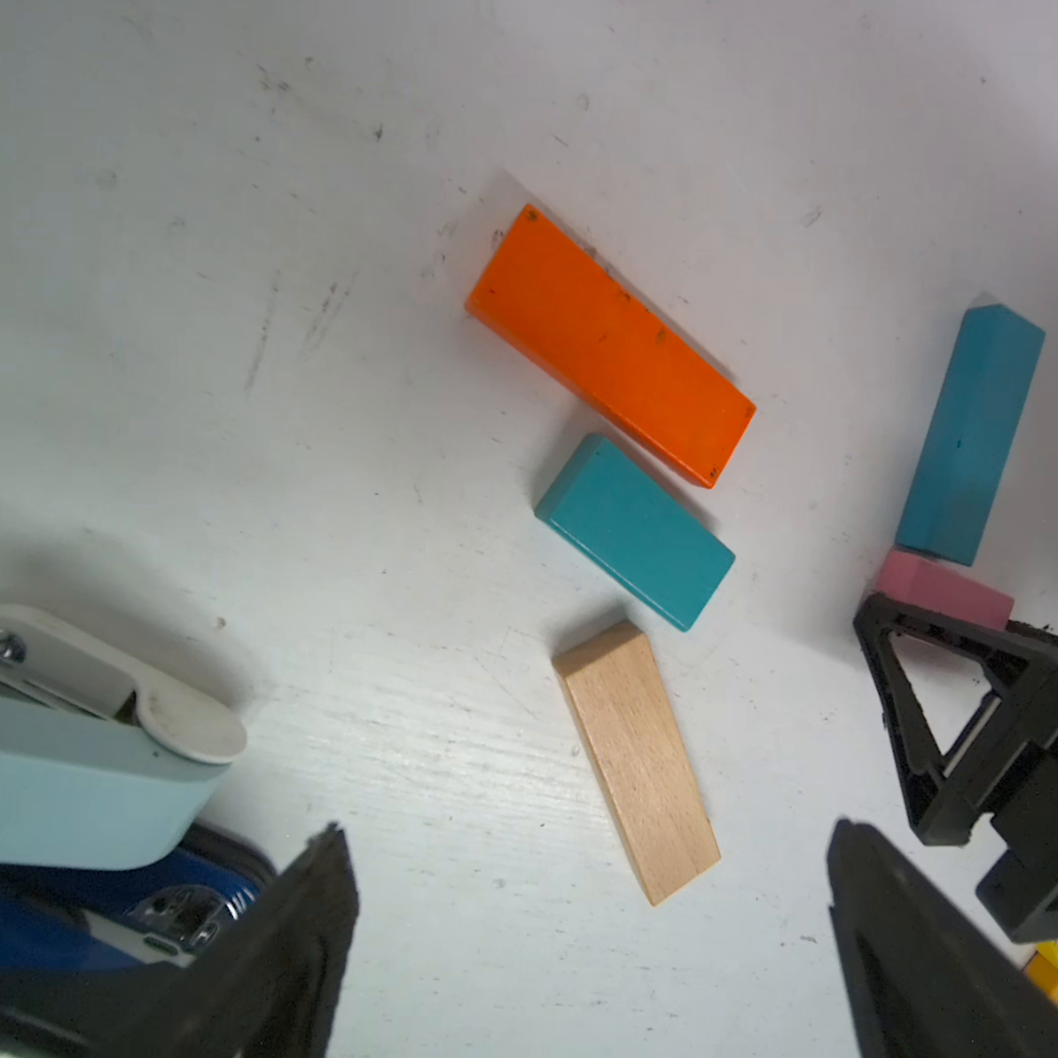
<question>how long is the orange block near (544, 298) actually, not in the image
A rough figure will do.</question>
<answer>That's around 88 mm.</answer>
